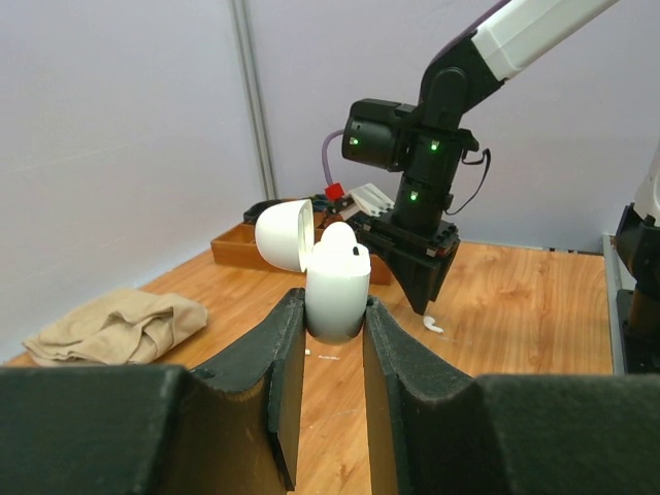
In this picture, how far from the camera is pixel <517, 143> (cm)? Format: JSON
Answer: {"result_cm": 72.7}
Less than 8cm between the lens and pixel <330, 324>? Format: JSON
Answer: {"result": false}
How far away does pixel <638, 319> sit from the point where this was shot (cm)? Format: JSON
Answer: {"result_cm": 43.4}
Is it the case that pixel <67, 167> is closer to the camera than pixel <631, 350>? Format: JSON
Answer: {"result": false}
Looking at this photo, what's the depth of pixel <440, 216> (cm)? Format: JSON
Answer: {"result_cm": 45.3}
